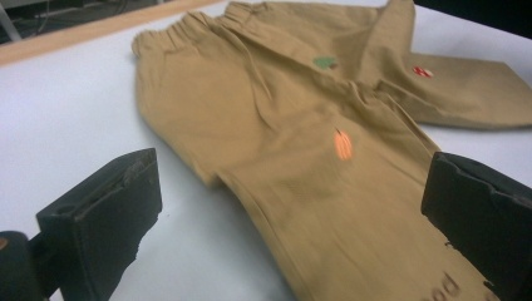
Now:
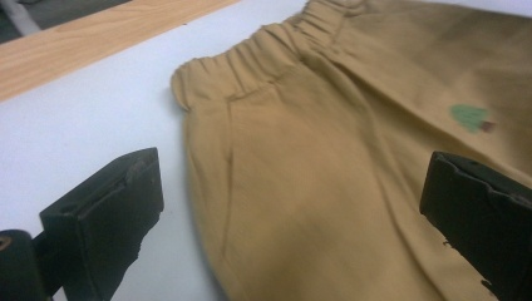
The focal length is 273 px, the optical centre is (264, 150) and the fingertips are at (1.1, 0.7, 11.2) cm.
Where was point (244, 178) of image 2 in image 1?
[170, 86]
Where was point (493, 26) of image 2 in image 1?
[344, 13]
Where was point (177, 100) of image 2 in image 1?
[134, 53]
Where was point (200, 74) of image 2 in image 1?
[148, 38]
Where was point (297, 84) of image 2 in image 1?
[209, 43]
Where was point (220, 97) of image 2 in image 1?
[160, 50]
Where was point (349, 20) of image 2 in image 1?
[255, 16]
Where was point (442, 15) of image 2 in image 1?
[314, 9]
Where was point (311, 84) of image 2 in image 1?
[217, 43]
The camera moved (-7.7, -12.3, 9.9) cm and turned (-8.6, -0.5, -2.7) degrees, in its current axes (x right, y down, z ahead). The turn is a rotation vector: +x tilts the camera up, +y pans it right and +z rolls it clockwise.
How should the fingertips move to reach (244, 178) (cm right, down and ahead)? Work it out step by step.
Same point in image 1: (170, 86)
Lens distortion: small
Without the rotation = (170, 86) rotated by (8.6, 0.5, 2.7) degrees = (172, 37)
Parallax in y = 37 - 178 = -141 px
Pixels from centre = 37 - 150 = -113 px
Depth = (focal length · move down - pixels from centre · move ahead) / parallax = (273 · (-12.3) - (-113) · 9.9) / (-141) = (-3357.9 - (-1118.7)) / (-141) = -2239.2 / (-141) = 15.9 cm
Right of the camera = (x - centre x) · depth / focal length = (244 - 264) · 15.9 / 273 = -1.2 cm
Down from the camera = (y - centre y) · depth / focal length = (178 - 150) · 15.9 / 273 = 1.6 cm
From the fingertips = (right, down, depth) - fingertips = (-1.2, 1.6, 15.9) - (1.1, 0.7, 11.2) = (-2.3, 0.9, 4.7) cm
Between the fingers? no
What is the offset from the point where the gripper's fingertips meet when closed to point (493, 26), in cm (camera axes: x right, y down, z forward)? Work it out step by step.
Same point in image 1: (344, 13)
Lens distortion: small
Without the rotation = (344, 13) rotated by (8.6, 0.5, 2.7) degrees = (362, -39)
Parallax in x = 362 - 493 = -131 px
Pixels from centre = 362 - 264 = 98 px
Depth = (focal length · move right - pixels from centre · move ahead) / parallax = (273 · (-7.7) - 98 · 9.9) / (-131) = (-2102.1 - 970.2) / (-131) = -3072.3 / (-131) = 23.5 cm
Right of the camera ≈ 20.0 cm
Down from the camera ≈ -10.7 cm
From the fingertips = (right, down, depth) - fingertips = (20.0, -10.7, 23.5) - (1.1, 0.7, 11.2) = (18.9, -11.4, 12.3) cm
Between the fingers? no
